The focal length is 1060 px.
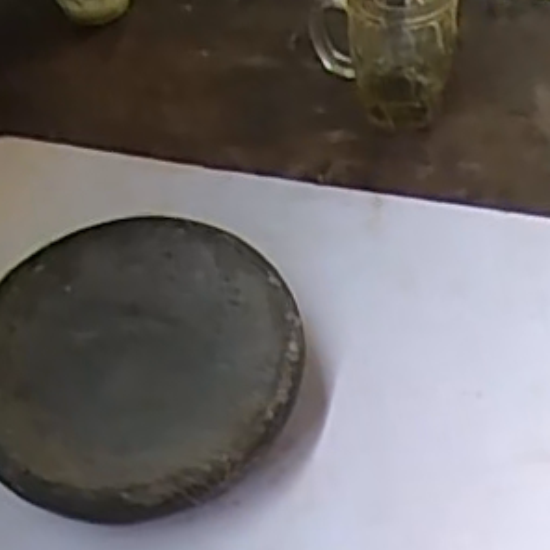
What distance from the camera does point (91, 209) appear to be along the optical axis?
0.782m

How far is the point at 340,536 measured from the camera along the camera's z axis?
606 mm

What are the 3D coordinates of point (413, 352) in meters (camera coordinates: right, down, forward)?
(0.088, 0.049, 0.673)

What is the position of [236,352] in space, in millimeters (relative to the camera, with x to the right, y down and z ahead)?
(-23, 47, 645)

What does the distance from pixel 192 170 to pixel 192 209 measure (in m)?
0.034

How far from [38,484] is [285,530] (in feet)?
0.468

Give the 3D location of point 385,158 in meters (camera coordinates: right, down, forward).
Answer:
(0.081, -0.086, 0.780)

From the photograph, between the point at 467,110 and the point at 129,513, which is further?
the point at 467,110

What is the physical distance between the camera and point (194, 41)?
2.836 ft

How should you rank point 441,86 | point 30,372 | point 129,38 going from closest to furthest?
point 30,372 → point 441,86 → point 129,38

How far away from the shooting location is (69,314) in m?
0.667

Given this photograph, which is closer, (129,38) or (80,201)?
(80,201)

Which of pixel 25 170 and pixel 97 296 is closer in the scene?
pixel 97 296

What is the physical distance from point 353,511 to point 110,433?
0.488ft

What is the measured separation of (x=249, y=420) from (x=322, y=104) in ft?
1.036

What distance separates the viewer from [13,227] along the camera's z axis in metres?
0.766

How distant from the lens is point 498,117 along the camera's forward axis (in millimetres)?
802

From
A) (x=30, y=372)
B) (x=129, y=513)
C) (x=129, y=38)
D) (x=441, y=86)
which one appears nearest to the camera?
(x=129, y=513)

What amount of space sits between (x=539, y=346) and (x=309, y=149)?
239 mm

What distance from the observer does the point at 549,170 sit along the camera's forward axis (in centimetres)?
76.7

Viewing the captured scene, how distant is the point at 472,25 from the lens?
857mm

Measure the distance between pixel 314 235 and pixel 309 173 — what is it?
6.9 centimetres

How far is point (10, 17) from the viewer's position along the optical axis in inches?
34.13
